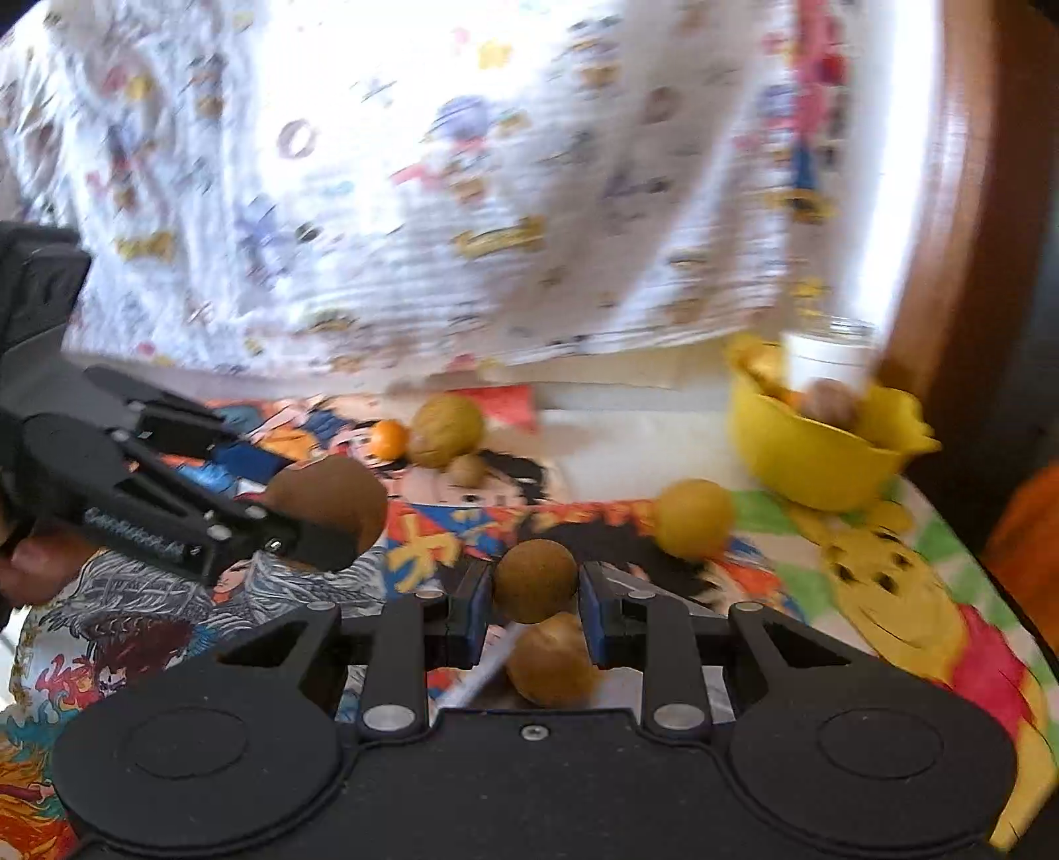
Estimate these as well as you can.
- If a person carried the larger fruit located at (447, 425) to the small brown fruit located at (549, 667), would they be moving it farther from the camera or closer to the camera?
- closer
- Relative to the photo, should the small brown fruit located at (549, 667) be pushed down or up so it arrives at the small round fruit located at (693, 512)?
- up
- From what you can see, is the larger fruit located at (447, 425) too wide to fit between fingers opened to 1.2 inches?
- yes
